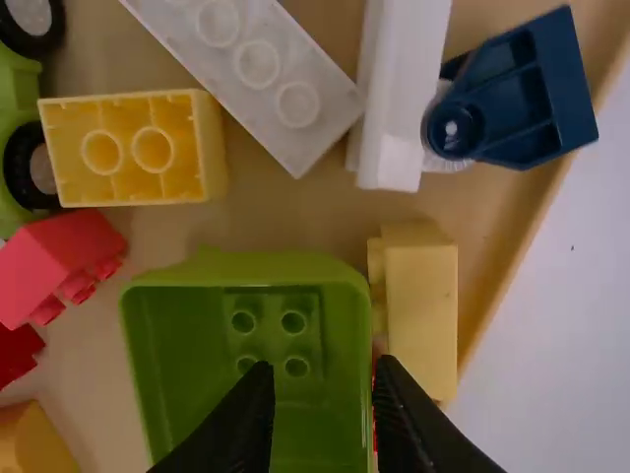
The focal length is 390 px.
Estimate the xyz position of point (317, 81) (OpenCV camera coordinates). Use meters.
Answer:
(-0.002, -0.046, 0.111)

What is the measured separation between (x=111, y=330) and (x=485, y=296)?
0.148 meters

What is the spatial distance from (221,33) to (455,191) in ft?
0.286

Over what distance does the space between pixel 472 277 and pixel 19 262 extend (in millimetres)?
147

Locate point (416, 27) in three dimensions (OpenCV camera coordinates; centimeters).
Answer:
(2.0, -4.6, 8.3)

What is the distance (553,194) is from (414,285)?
5.4 cm

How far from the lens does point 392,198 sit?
0.431 ft

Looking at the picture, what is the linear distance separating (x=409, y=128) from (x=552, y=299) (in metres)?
0.093

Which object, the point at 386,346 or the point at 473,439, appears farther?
the point at 473,439

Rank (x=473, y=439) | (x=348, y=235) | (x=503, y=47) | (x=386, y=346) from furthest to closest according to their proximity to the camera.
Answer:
1. (x=473, y=439)
2. (x=348, y=235)
3. (x=386, y=346)
4. (x=503, y=47)

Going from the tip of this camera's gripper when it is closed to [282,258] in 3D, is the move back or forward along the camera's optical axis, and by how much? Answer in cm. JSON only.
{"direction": "forward", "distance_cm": 3.0}

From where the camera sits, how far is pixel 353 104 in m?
0.111

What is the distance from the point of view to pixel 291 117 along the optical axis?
0.376ft

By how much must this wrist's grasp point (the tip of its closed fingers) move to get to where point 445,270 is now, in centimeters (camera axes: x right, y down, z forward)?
(3.2, -2.6, 0.9)

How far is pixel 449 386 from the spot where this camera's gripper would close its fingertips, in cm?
4.1

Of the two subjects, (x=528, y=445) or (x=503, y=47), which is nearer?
(x=503, y=47)

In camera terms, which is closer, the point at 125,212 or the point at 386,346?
the point at 386,346

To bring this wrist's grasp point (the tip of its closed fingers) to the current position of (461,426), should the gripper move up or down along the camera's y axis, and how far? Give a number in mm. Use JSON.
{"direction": "down", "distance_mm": 42}

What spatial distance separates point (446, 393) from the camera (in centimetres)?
11.3

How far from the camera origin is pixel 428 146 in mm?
96

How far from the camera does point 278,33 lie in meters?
0.109

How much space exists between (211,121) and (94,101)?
33 millimetres

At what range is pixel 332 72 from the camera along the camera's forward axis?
10.9cm

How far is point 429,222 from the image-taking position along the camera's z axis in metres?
0.132

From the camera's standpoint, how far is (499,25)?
114 millimetres

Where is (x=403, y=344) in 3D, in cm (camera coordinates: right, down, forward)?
(2.3, 3.0, 11.0)

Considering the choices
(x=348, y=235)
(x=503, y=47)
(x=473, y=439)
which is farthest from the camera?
(x=473, y=439)
